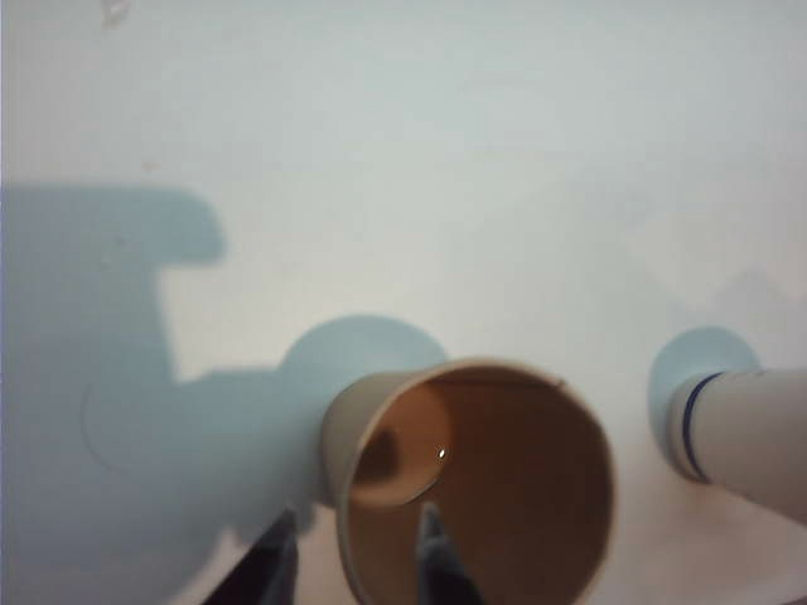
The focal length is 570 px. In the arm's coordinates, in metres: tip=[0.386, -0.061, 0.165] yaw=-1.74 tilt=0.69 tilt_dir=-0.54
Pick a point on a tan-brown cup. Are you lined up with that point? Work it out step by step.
Tan-brown cup: pixel (473, 485)
Going straight down, the gripper lands at: (287, 443)
Error right in the picture ≈ 0.064 m
Error up in the picture ≈ -0.012 m
Picture right, in the arm's axes = (cos(yaw), sin(yaw)) = (cos(-1.74), sin(-1.74)) = (-0.168, -0.986)
Picture up, in the arm's axes = (-sin(yaw), cos(yaw)) = (0.986, -0.168)
Move = error right · picture right + error up · picture up = 0.064 · (-0.168, -0.986) + (-0.012) · (0.986, -0.168) = (-0.023, -0.061) m
New position = tip + move = (0.386, -0.061) + (-0.023, -0.061) = (0.363, -0.122) m
Distance to move = √((-0.023)² + (-0.061)²) = 0.065 m
Lined up (within 0.02 m)? 0.065 ≥ 0.02, so no
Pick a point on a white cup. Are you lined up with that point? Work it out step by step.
White cup: pixel (744, 435)
Going straight down, the gripper lands at: (287, 443)
Error right in the picture ≈ 0.175 m
Error up in the picture ≈ 0.007 m
Picture right, in the arm's axes = (cos(yaw), sin(yaw)) = (cos(-1.74), sin(-1.74)) = (-0.168, -0.986)
Picture up, in the arm's axes = (-sin(yaw), cos(yaw)) = (0.986, -0.168)
Move = error right · picture right + error up · picture up = 0.175 · (-0.168, -0.986) + 0.007 · (0.986, -0.168) = (-0.022, -0.174) m
New position = tip + move = (0.386, -0.061) + (-0.022, -0.174) = (0.364, -0.235) m
Distance to move = √((-0.022)² + (-0.174)²) = 0.175 m
Lined up (within 0.02 m)? 0.175 ≥ 0.02, so no
